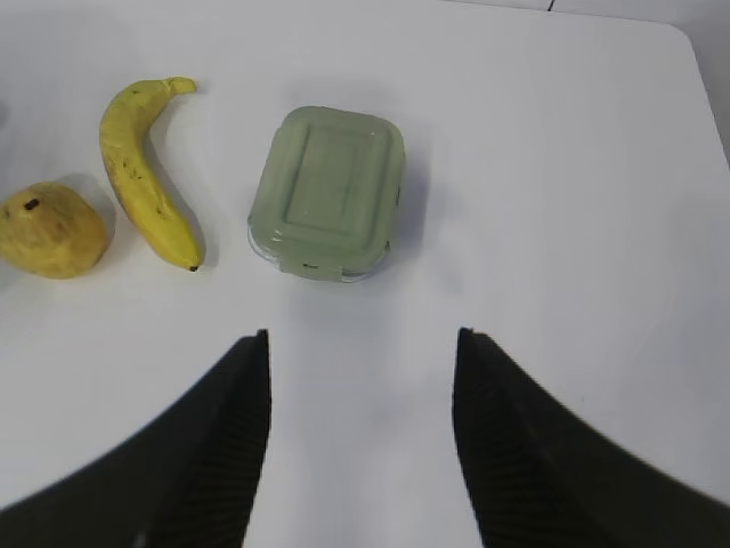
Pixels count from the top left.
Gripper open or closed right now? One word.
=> Open
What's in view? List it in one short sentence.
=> A banana, a rounded yellow fruit, a grey-green box-shaped container, a white table and two dark gripper fingers.
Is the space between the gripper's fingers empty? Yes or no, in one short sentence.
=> Yes, there's nothing between the fingers.
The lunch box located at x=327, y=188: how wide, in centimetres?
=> 10.3
